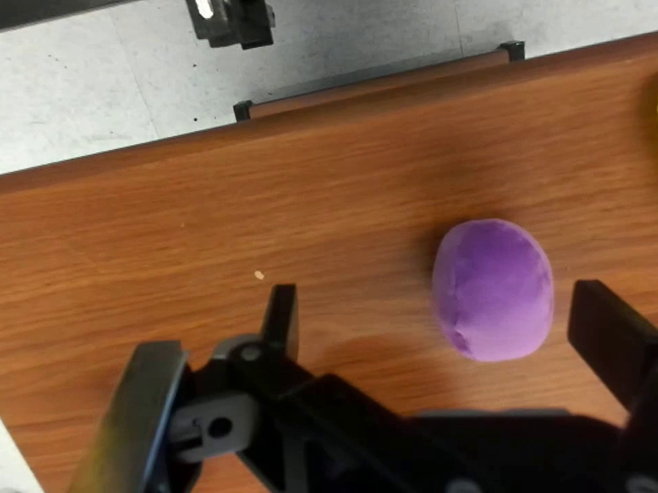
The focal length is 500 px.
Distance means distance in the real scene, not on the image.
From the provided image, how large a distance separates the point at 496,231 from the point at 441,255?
0.03 metres

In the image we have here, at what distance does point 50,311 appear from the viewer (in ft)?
0.94

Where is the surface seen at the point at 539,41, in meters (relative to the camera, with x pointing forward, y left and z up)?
(0.876, -0.373, 0.363)

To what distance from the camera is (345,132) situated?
0.795 ft

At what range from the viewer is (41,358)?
0.984 ft

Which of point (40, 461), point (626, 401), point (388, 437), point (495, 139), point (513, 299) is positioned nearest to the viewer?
point (388, 437)

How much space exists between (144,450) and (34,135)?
1.03 meters

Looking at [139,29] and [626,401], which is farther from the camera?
[139,29]

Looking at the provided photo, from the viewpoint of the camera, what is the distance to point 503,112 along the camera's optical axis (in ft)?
0.77

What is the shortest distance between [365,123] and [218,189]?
81 millimetres

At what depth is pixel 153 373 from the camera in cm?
10.5

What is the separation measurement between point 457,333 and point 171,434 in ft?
0.50

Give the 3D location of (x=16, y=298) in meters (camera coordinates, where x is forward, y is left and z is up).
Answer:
(0.282, 0.170, -0.028)

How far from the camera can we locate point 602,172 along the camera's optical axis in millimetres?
243

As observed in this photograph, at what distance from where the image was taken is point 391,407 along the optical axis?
30.6 cm

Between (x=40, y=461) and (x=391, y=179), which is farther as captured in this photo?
(x=40, y=461)

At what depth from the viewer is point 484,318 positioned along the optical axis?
0.705 feet

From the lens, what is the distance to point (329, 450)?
0.09m

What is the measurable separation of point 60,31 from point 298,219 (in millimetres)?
841

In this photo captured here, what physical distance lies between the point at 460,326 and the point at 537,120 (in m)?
0.10

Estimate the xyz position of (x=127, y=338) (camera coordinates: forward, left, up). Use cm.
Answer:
(29.3, 11.5, -5.3)

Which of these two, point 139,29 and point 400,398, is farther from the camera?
point 139,29

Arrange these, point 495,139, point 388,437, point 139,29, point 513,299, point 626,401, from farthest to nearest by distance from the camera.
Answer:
point 139,29 > point 495,139 > point 513,299 > point 626,401 > point 388,437
